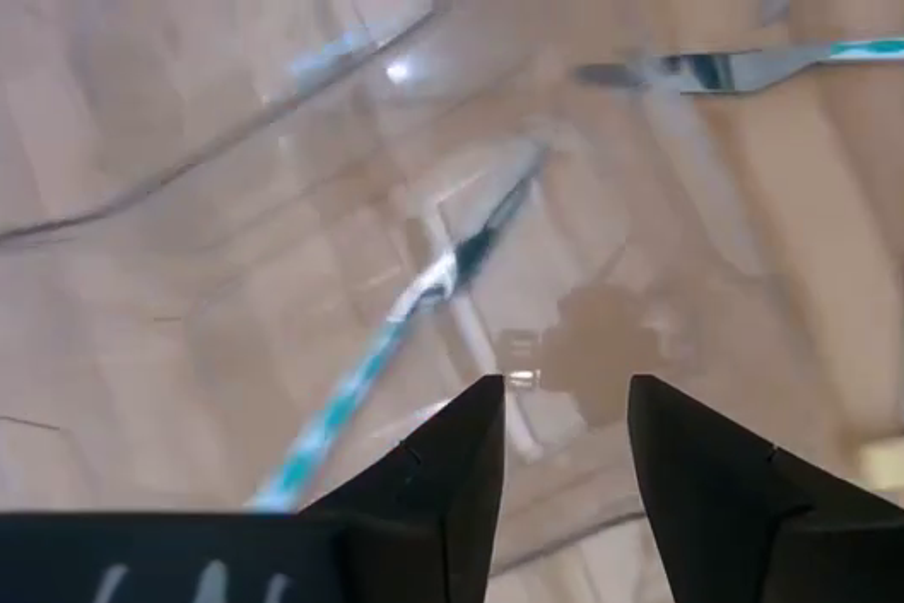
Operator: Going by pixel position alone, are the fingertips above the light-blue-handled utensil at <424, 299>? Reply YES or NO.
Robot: NO
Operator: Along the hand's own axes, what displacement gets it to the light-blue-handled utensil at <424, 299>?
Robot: left: 55 mm, then down: 27 mm, then forward: 148 mm
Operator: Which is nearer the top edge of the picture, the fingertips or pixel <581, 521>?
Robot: the fingertips
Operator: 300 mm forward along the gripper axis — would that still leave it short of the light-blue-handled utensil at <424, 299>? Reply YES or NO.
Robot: NO
